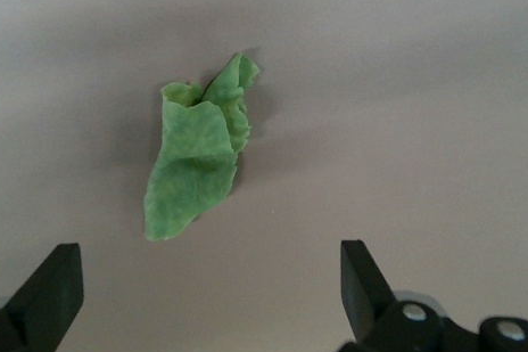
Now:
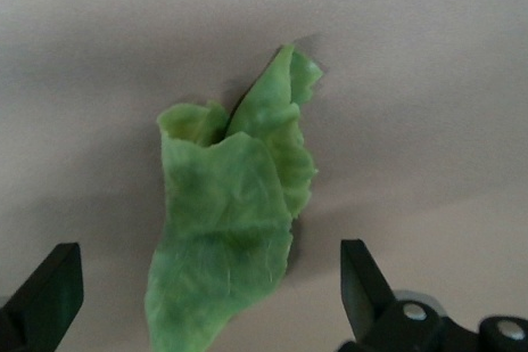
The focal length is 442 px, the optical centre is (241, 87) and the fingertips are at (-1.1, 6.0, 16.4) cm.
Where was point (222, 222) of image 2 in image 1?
[194, 152]
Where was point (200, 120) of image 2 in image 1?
[186, 92]
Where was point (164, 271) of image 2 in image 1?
[158, 179]
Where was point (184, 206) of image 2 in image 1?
[173, 140]
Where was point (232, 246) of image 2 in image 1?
[199, 168]
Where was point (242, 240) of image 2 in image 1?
[205, 165]
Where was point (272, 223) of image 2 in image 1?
[223, 156]
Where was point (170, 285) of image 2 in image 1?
[160, 189]
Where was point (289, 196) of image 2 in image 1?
[233, 141]
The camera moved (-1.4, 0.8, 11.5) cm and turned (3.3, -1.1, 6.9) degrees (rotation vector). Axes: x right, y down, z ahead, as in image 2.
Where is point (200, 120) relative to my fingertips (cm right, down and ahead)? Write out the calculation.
Same point in image 1: (186, 92)
Lens distortion: small
With the camera's turn undone = (186, 92) rotated by (-3.3, 1.1, -6.9) degrees = (197, 123)
Disparity in x = 197 - 200 = -3 px, too small to triangulate
Depth by eye ≈ 16.3 cm
Right of the camera = (x - centre x) · depth / focal length = (200 - 241) · 16.3 / 442 = -1.5 cm
Down from the camera = (y - centre y) · depth / focal length = (120 - 87) · 16.3 / 442 = 1.2 cm
From the fingertips = (right, down, depth) - fingertips = (-1.5, 1.2, 16.3) - (-1.1, 6.0, 16.4) = (-0.4, -4.8, -0.1) cm
Between the fingers? no
